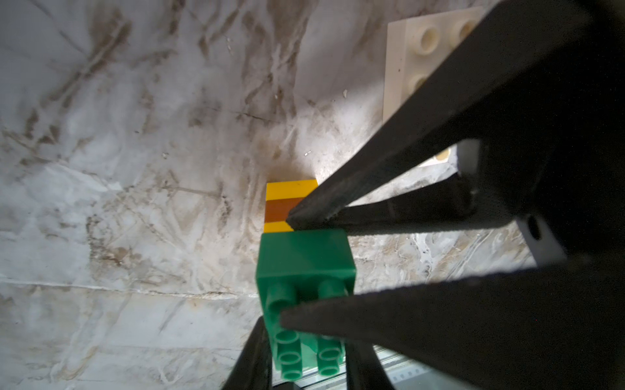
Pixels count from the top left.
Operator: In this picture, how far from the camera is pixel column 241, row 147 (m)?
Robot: 0.12 metres
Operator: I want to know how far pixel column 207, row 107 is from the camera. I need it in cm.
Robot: 11 centimetres
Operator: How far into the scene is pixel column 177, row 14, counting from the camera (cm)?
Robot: 9 centimetres
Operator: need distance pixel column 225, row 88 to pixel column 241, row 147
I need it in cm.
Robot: 3 centimetres
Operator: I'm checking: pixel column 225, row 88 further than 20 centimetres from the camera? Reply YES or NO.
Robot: NO
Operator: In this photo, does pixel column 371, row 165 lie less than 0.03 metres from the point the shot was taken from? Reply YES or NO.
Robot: NO
